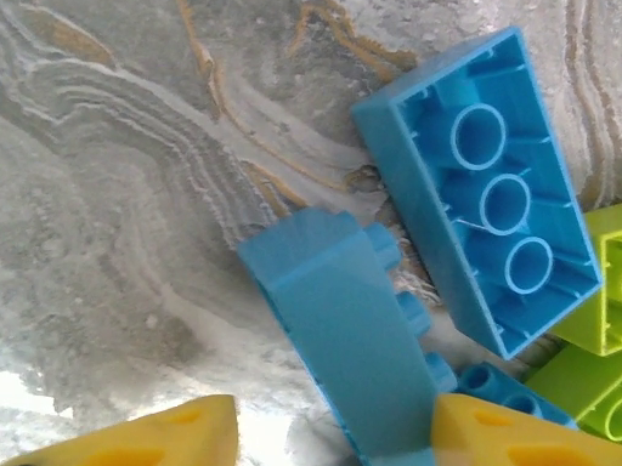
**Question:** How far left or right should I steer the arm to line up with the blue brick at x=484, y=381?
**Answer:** Right: 40mm.

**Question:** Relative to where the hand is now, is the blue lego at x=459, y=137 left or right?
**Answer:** Right.

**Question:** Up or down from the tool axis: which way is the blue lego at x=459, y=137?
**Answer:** Up.

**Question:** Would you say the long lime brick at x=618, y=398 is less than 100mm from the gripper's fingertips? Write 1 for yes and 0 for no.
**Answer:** 1

